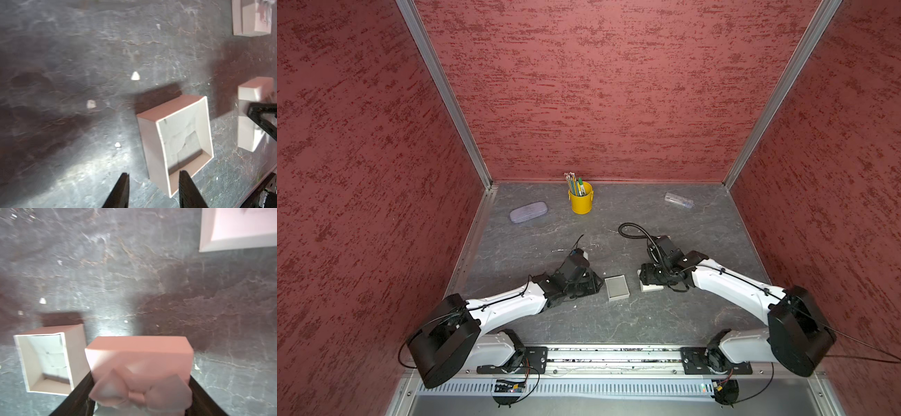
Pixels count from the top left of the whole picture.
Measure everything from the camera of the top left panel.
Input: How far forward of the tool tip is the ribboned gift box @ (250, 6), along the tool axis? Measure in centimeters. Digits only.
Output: 20.6
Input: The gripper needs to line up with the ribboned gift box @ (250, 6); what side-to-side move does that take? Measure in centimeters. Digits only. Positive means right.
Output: 15.1
